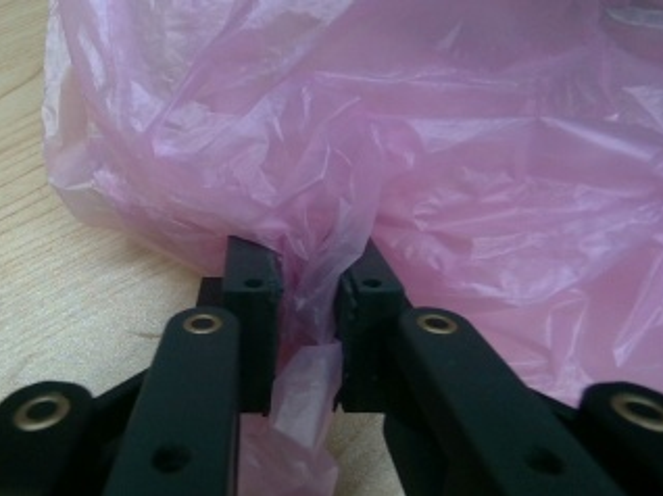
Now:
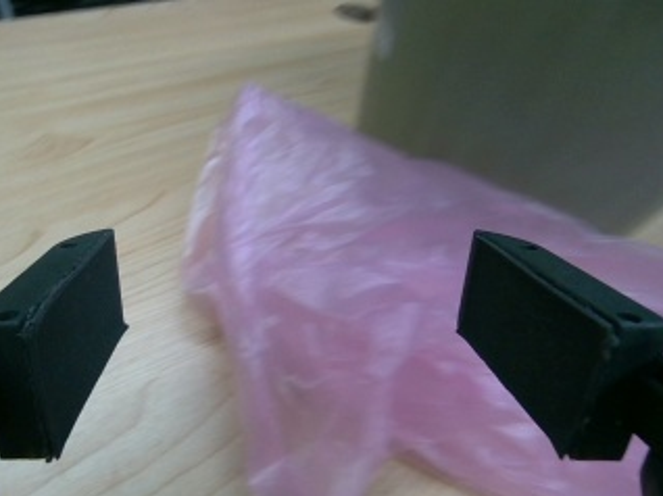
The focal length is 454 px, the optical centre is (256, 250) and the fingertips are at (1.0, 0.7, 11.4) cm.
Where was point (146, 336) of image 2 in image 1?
[24, 282]
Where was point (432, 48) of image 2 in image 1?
out of view
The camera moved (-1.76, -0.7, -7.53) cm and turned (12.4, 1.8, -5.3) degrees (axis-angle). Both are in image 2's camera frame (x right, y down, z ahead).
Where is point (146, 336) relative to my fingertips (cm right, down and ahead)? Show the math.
In image 1: (24, 282)
Lens distortion: small
Corrected for the turn = (24, 282) rotated by (-12.4, -1.8, 5.3) degrees = (-10, 361)
Shift in x = -10 − 146 = -156 px
Pixels from centre = -10 − 256 = -266 px
Depth = (focal length × move right − pixels from centre × move ahead) ÷ shift = (454 × (-1.76) − (-266) × (-7.53)) ÷ (-156) = (-799.04 − 2002.98) ÷ (-156) = -2802.02 ÷ (-156) = 18.0 cm
Right of the camera = (x − centre x) × depth ÷ focal length = (146 − 256) × 18.0 ÷ 454 = -4.4 cm
Down from the camera = (y − centre y) × depth ÷ focal length = (336 − 250) × 18.0 ÷ 454 = 3.4 cm
Offset = (right, down, depth) − fingertips = (-4.4, 3.4, 18.0) − (1.0, 0.7, 11.4) = (-5.4, 2.7, 6.6) cm
Would closing now pinch that exact spot? no
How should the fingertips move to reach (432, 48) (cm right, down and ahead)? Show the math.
In image 1: out of view, so can't triangulate
Estimated depth ≈ 20.9 cm
Right of the camera = (x − centre x) × depth ÷ focal length = (432 − 256) × 20.9 ÷ 454 = 8.1 cm
Down from the camera = (y − centre y) × depth ÷ focal length = (48 − 250) × 20.9 ÷ 454 = -9.3 cm
Offset = (right, down, depth) − fingertips = (8.1, -9.3, 20.9) − (1.0, 0.7, 11.4) = (7.1, -10.0, 9.5) cm
Would closing now pinch that exact spot? no
